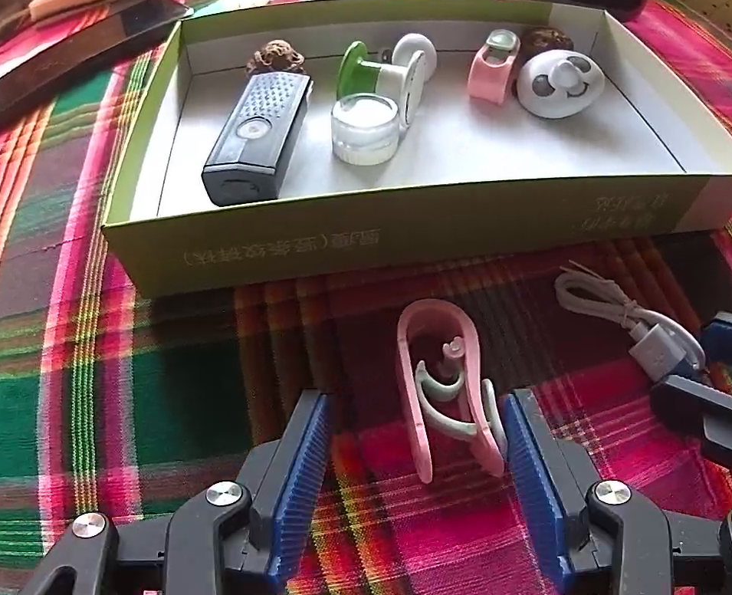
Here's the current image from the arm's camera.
Depth to the spot at pixel (582, 353), please.
A) 6.8cm
B) 13.9cm
=> B)
Could you estimate how far the spot at pixel (669, 483) is from the camera?
A) 40.6cm
B) 76.6cm
C) 11.4cm
D) 21.5cm
=> C)
nearer the camera? the spot at pixel (107, 536) or the spot at pixel (43, 405)
A) the spot at pixel (43, 405)
B) the spot at pixel (107, 536)
=> B)
Give me the range from the camera to the spot at pixel (351, 405).
A) 9.4cm
B) 6.6cm
C) 18.6cm
D) 13.2cm
=> D)
How far is the spot at pixel (373, 228) from where the picture was taken?
A) 13.6cm
B) 24.6cm
=> A)
Q: distance between the spot at pixel (669, 483) and the spot at pixel (107, 536)?
A) 1.4cm
B) 6.7cm
C) 3.1cm
D) 14.6cm
=> D)
